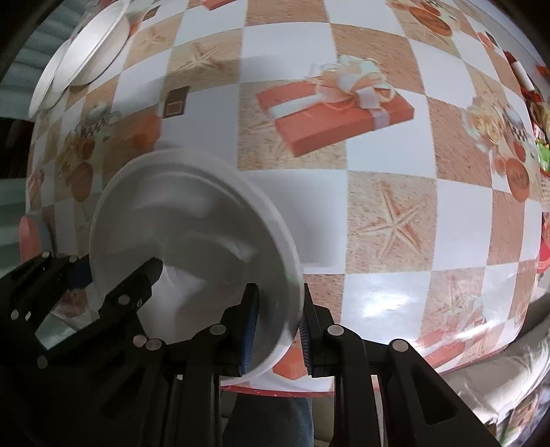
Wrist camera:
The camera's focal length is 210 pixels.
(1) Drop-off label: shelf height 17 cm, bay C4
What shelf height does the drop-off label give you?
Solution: 17 cm
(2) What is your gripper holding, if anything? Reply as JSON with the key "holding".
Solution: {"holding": "white bowl"}
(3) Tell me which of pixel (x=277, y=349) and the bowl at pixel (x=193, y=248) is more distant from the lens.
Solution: That would be the bowl at pixel (x=193, y=248).
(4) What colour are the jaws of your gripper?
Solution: Your gripper's jaws are black.
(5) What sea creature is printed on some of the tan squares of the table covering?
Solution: a starfish
